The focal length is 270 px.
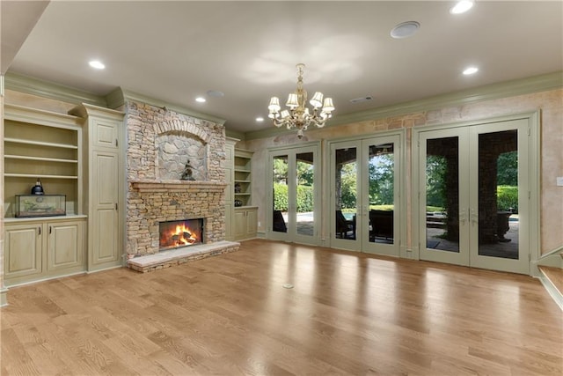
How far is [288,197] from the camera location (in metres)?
7.22

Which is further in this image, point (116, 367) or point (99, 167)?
point (99, 167)

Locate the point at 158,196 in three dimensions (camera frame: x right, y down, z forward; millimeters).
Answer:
(-2383, 171, 5266)

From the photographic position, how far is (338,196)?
20.9 ft

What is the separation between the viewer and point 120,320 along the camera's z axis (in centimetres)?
279

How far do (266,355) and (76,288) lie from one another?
311 centimetres

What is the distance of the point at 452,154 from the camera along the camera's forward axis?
16.3 feet

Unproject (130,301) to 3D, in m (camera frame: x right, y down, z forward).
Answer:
(-1.83, 1.37, 3.29)

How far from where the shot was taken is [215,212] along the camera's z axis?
6.39m

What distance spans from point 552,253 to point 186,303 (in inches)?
210

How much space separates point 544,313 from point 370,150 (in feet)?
12.5

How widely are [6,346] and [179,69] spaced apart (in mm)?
3603

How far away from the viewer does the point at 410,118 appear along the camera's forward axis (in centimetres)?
545

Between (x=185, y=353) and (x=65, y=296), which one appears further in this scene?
(x=65, y=296)

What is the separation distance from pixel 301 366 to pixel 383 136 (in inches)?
191

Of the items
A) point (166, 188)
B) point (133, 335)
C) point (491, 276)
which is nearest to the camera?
point (133, 335)

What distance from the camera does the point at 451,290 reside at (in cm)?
365

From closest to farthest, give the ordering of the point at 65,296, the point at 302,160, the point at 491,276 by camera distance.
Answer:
1. the point at 65,296
2. the point at 491,276
3. the point at 302,160

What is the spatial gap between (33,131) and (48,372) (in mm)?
3934

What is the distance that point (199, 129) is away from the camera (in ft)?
20.0

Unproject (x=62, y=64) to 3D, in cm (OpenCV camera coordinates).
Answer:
(-306, -172, 378)

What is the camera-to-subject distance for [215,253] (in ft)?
18.7

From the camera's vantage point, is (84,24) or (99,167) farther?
(99,167)
